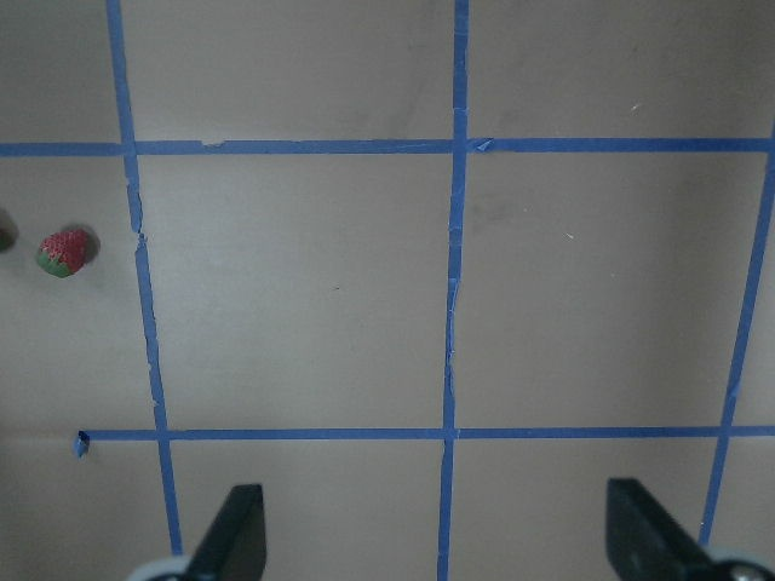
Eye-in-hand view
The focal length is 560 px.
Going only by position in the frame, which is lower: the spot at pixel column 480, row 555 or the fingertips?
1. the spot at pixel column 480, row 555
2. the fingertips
1

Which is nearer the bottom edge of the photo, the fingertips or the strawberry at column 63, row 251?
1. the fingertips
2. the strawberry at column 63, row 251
1

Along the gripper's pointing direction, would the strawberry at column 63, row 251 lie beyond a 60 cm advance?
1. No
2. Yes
1

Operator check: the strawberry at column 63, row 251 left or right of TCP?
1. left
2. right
1

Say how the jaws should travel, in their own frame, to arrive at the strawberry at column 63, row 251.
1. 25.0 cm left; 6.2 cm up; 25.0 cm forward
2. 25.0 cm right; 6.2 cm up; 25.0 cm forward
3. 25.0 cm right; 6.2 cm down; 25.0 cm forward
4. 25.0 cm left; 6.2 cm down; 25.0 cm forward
1

